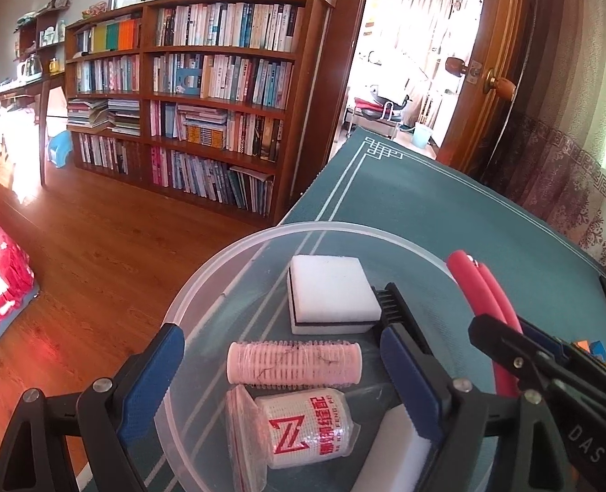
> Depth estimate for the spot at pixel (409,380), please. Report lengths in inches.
3.3
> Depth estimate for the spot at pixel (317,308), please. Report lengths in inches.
6.5
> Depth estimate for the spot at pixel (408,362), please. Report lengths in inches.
3.4
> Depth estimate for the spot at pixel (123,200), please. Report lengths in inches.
53.2
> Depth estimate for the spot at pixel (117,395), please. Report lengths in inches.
2.3
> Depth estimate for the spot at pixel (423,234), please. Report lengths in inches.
11.6
